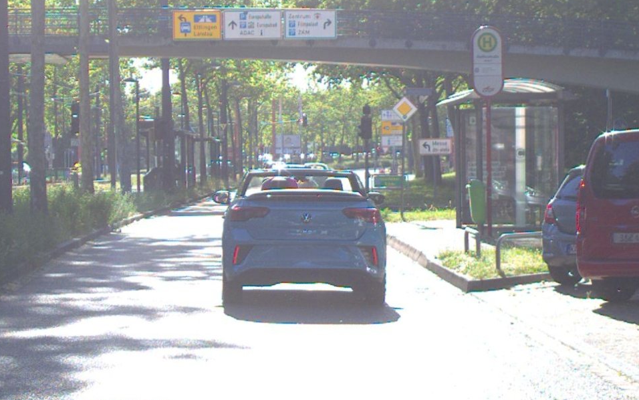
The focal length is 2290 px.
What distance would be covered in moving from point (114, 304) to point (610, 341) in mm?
6748

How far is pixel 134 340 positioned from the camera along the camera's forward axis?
19.4 metres

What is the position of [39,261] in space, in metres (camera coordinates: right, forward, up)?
(-3.60, 29.27, -0.78)

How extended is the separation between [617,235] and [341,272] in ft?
9.31

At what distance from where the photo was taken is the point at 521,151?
44.1m

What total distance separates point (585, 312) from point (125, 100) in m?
45.4

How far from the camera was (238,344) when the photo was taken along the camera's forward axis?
19.5 meters

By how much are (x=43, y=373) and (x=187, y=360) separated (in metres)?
1.59

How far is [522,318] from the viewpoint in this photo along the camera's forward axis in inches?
910

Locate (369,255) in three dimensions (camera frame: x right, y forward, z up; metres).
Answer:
(0.52, 23.64, -0.57)

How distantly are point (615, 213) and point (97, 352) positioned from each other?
23.5 feet

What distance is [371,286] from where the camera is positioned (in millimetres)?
24205

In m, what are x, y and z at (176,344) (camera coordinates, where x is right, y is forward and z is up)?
(-1.20, 19.19, -1.20)

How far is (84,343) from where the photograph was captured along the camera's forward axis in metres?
19.2

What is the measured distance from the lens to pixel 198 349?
18763mm

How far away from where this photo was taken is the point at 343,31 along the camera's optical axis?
78.2 metres

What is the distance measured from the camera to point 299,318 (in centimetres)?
2259
